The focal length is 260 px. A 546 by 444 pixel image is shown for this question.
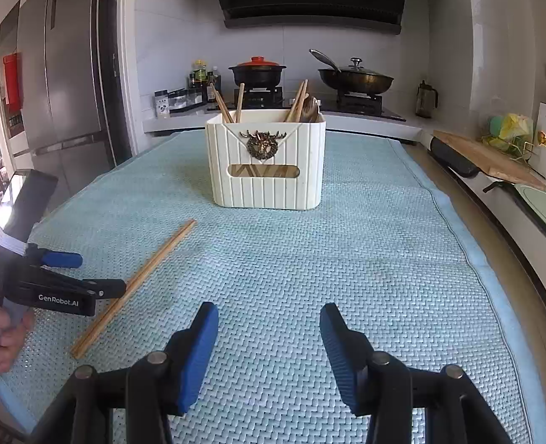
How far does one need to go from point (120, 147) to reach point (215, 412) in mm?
1055

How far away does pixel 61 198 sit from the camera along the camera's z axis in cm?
116.0

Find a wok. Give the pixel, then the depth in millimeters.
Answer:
(356, 79), 836 millimeters

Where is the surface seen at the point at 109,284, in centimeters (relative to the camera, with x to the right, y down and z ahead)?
(-15.0, 5.5, 19.8)

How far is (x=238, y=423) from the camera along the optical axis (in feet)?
0.429

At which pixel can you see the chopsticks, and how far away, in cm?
(133, 288), 23.3 cm

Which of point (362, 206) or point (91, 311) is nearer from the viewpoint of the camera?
point (91, 311)

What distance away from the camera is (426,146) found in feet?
2.224

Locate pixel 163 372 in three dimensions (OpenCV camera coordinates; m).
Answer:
(-0.034, 0.046, 0.064)

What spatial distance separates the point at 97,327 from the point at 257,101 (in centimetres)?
103.0

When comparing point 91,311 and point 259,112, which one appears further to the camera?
point 259,112

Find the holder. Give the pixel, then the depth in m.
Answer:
[267, 166], 0.338 m

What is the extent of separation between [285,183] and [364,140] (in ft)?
1.621

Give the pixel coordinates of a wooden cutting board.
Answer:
(487, 159)

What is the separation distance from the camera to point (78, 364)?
0.492 ft

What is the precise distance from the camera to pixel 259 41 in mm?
1142

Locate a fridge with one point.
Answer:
[61,73]

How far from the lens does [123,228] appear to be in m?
0.340

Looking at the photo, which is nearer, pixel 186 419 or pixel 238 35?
pixel 186 419

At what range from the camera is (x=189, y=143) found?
72.1cm

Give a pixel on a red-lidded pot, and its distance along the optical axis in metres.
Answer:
(258,70), 0.937 metres

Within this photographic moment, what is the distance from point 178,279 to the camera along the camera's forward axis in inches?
9.67

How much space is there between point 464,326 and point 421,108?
1.233 m
